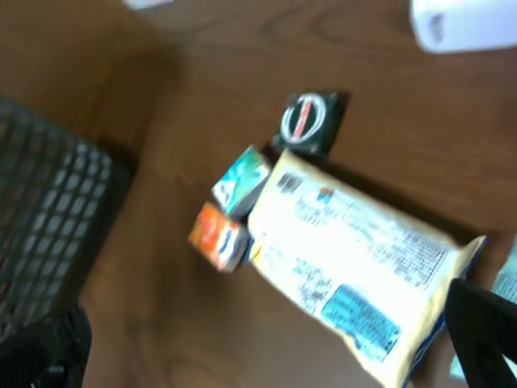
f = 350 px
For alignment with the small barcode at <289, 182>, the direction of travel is right.
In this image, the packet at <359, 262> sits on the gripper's right.
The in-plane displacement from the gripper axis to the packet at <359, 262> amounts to 8.1 centimeters right and 9.5 centimeters down.
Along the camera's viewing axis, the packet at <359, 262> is 27.9 centimeters out.
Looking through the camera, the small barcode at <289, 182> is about 33.9 centimeters away.
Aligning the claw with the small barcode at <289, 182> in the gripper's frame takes 3.0 centimeters right and 6.1 centimeters down.
